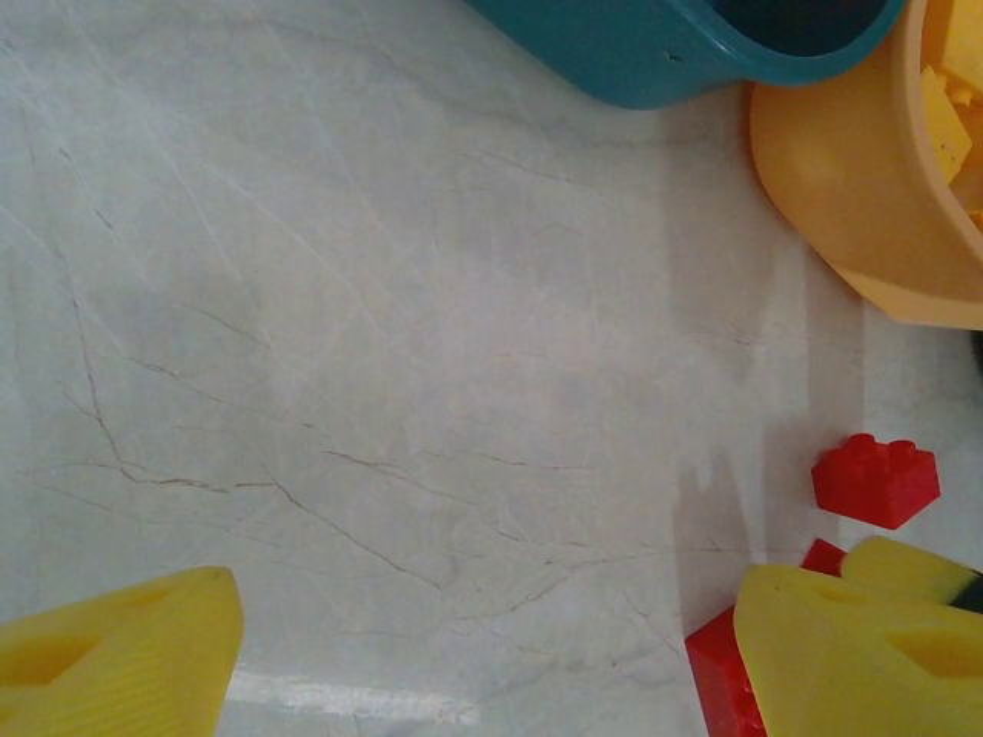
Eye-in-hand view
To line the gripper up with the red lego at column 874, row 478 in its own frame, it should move 15.3 centimeters right and 6.8 centimeters down.
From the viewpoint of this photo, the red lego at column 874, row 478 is 23.4 centimeters away.
